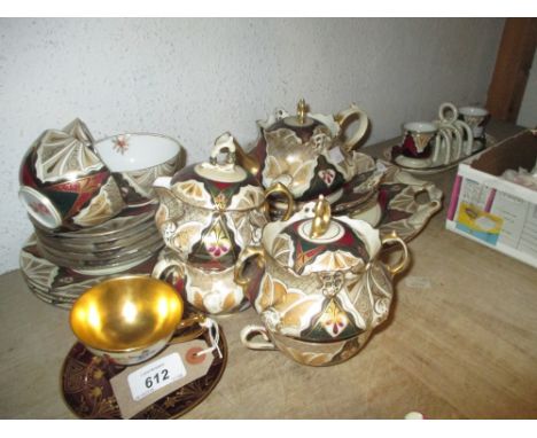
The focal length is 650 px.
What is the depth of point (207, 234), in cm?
54.8
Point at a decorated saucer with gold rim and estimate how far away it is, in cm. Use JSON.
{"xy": [102, 398], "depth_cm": 51.2}
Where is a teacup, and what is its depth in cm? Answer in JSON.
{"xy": [131, 319], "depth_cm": 55.6}
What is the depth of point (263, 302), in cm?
50.8
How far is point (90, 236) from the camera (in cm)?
58.8
